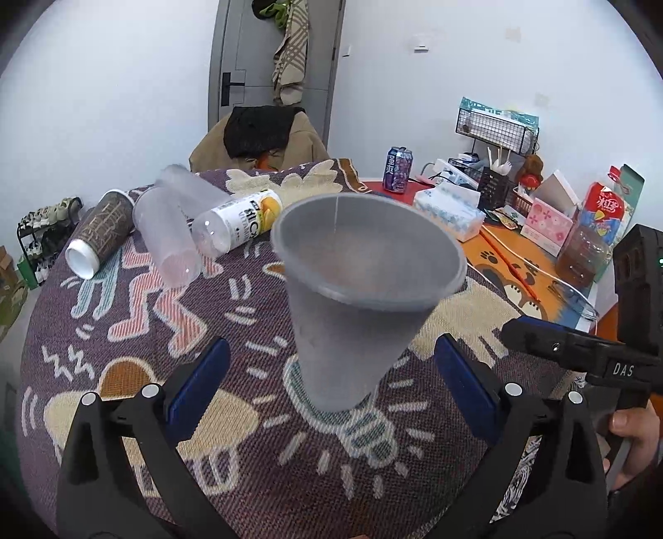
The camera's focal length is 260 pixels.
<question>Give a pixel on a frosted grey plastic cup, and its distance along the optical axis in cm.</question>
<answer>(x=356, y=298), 8cm</answer>
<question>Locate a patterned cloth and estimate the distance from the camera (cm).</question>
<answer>(x=124, y=331), 20cm</answer>
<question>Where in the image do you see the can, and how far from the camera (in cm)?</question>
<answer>(x=398, y=170), 58cm</answer>
